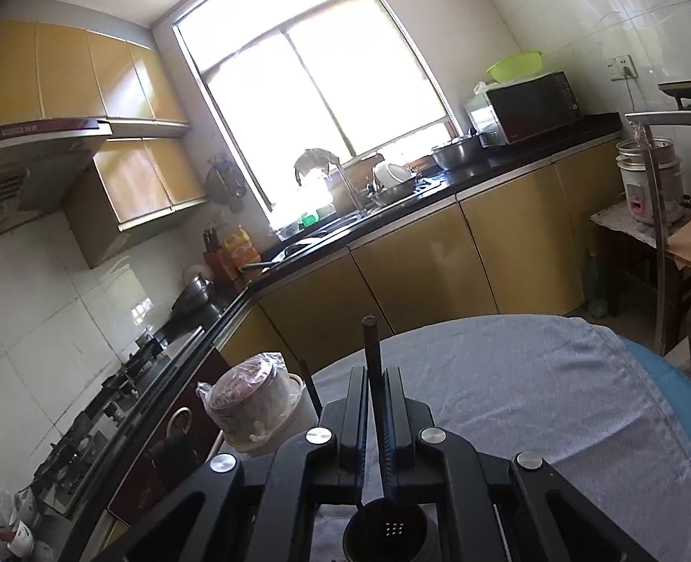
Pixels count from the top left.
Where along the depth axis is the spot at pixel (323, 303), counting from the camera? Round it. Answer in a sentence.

The spot at pixel (323, 303) sits about 4 feet away.

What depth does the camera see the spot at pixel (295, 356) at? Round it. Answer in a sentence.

Its depth is about 4 feet.

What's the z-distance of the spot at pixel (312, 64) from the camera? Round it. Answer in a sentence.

The depth is 5 feet.

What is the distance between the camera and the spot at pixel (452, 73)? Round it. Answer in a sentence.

It's about 4 feet away.

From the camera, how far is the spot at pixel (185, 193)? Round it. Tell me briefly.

About 5 feet from the camera.

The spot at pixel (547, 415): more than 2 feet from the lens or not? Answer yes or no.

No.

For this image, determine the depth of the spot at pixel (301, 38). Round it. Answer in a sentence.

The spot at pixel (301, 38) sits about 4 feet away.

